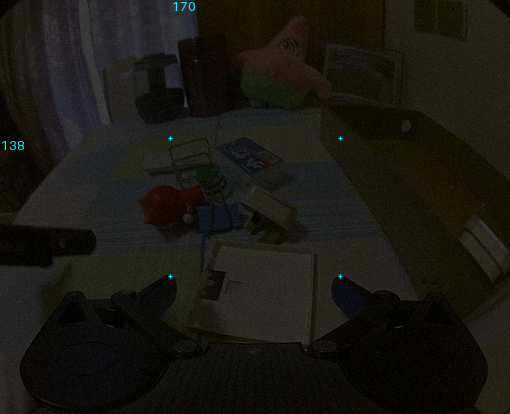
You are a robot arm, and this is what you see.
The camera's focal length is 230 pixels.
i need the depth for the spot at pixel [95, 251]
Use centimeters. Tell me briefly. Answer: Looks like 21.6 cm.
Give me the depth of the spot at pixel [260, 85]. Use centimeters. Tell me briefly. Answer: It's 44.6 cm away.
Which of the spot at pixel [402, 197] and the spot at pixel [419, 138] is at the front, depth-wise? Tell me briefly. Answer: The nearer one is the spot at pixel [402, 197].
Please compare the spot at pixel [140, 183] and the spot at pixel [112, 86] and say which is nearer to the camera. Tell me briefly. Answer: It looks like the spot at pixel [140, 183] is nearer.
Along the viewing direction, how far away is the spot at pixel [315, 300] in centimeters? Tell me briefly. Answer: Depth: 17.2 cm.
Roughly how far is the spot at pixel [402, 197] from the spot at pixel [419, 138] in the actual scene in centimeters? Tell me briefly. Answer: Just about 29.4 cm.
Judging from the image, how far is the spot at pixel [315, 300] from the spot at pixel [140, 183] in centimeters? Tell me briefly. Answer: Somewhere around 27.4 cm.
